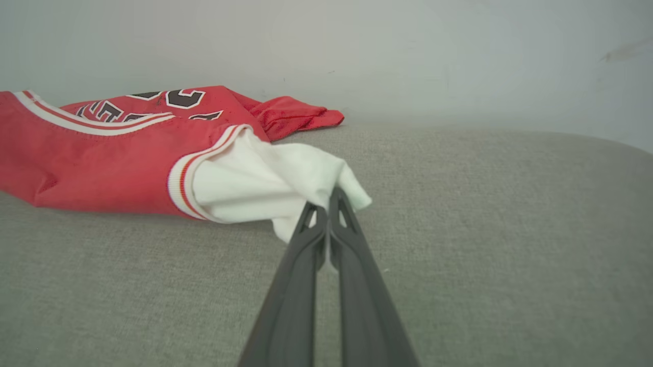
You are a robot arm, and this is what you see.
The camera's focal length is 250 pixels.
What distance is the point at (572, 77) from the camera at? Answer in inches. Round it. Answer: Close to 14 in.
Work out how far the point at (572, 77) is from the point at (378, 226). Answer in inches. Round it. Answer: The distance is about 16 in.
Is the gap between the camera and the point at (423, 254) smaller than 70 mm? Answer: No.
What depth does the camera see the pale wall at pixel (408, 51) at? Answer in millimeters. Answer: The camera is 335 mm from the pale wall at pixel (408, 51).
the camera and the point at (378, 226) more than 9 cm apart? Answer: Yes.
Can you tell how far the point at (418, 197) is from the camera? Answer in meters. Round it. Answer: Looks like 0.20 m.
